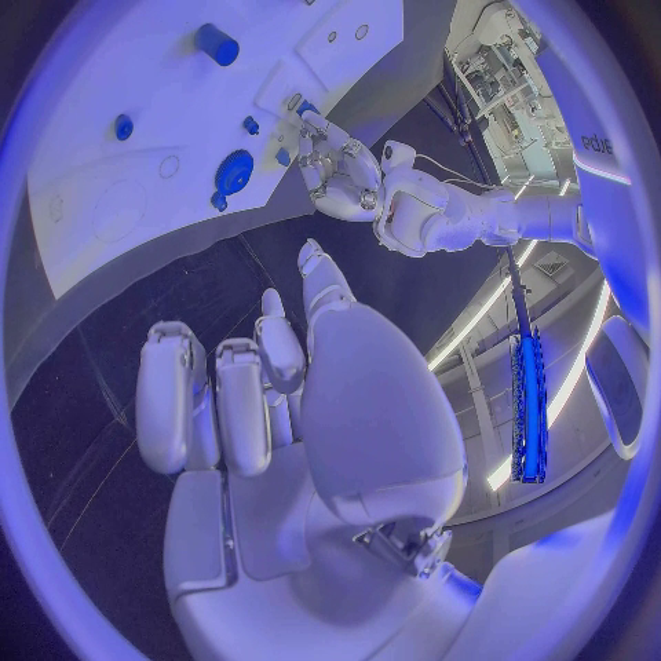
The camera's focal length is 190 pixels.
- I want to know how far the surface at [258, 284] is from the surface at [241, 203]. Round it. Tell me briefly.
- 60 cm
- I want to know how far the surface at [430, 306] is from the surface at [455, 267]. Round it. Tell me briefly.
- 27 cm
- I want to know how far the surface at [422, 302] is from the surface at [237, 313]. Round it. Tell me briefly.
- 106 cm
- Which of these is closer to the viewer: the surface at [240, 161] or the surface at [455, 267]? Tell me briefly.
- The surface at [240, 161], it seems.
- How far back from the lens is the surface at [430, 306]? Round it. Tell me briefly.
- Approximately 110 cm.
